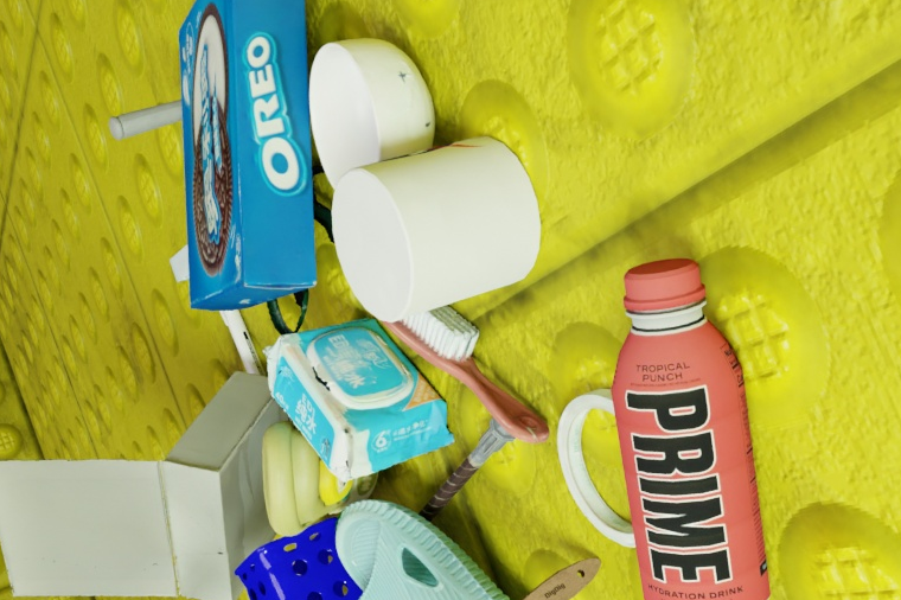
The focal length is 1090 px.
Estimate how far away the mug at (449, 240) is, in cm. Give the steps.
Edge pixels: (337, 256), (535, 191)
Physical size across the view ≈ 12.7 cm
Size in the image = √((535 − 337)² + (256 − 191)²) = 208 px
Depth = focal length × physical size ÷ size in the image = 1090 × 12.7 ÷ 208 = 66.6 cm
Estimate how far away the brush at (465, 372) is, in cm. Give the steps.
Edge pixels: (396, 321), (544, 440)
Physical size across the view ≈ 12.6 cm
Size in the image = √((544 − 396)² + (440 − 321)²) = 190 px
Depth = focal length × physical size ÷ size in the image = 1090 × 12.6 ÷ 190 = 72.3 cm
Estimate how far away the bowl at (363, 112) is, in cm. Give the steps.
Edge pixels: (331, 42), (332, 186)
Physical size across the view ≈ 9.3 cm
Size in the image = √((332 − 331)² + (186 − 42)²) = 144 px
Depth = focal length × physical size ÷ size in the image = 1090 × 9.3 ÷ 144 = 70.4 cm
